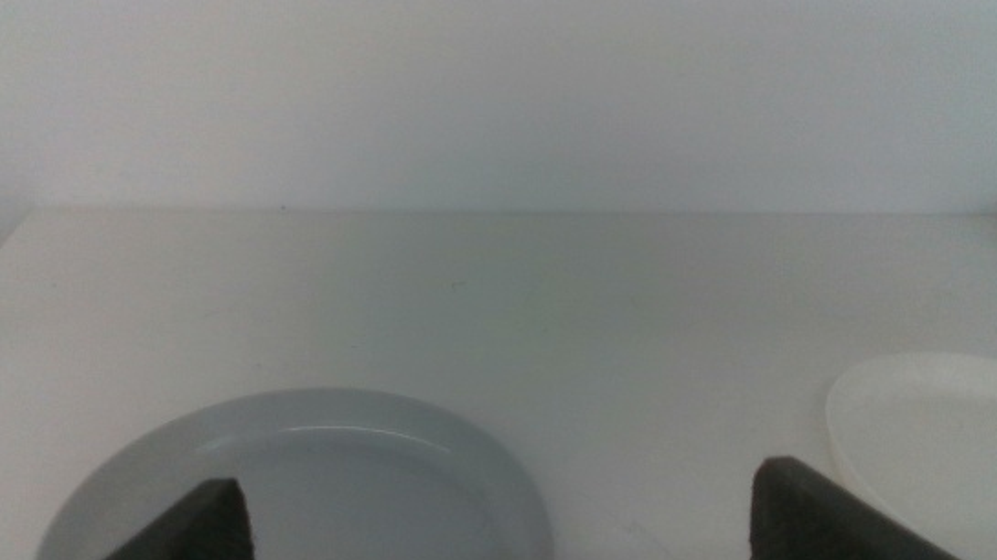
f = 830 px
Determine whether the grey-blue bowl at 310,489 is positioned to the right of the gripper in the frame. Reply YES or NO.
NO.
Give the straight-line distance between the white bowl at 959,452 and the tool tip. Report lengths in mm. Digits only.
363
What's the along-axis gap between the gripper tips and the grey-blue bowl at 310,489 (mm)? Digits only.
201
